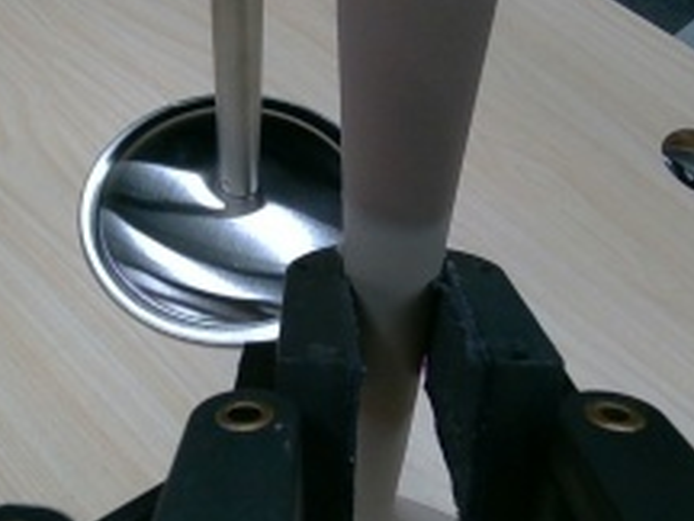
**Let me check the distance from point 525,361 to point 419,201. In centimeters, please.**
2.2

**whether point 640,85 is farther from the viewer than point 489,223**
yes

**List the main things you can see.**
Gripper fingers, pale rod, shiny round metal piece with a thin rod, wood-grain surface

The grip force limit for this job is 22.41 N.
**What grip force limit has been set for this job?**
22.41 N

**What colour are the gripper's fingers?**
The gripper's fingers are black.

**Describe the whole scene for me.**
Two dark gripper fingers are closed around a pale, upright rod in the foreground. Behind it, a shiny round metal piece with a thin rod rising from it sits on a light wood-grain surface. A small part of another shiny object shows at the right edge.

**does the spot seen at 396,201 sit further than 16 centimeters away from the lens**
no

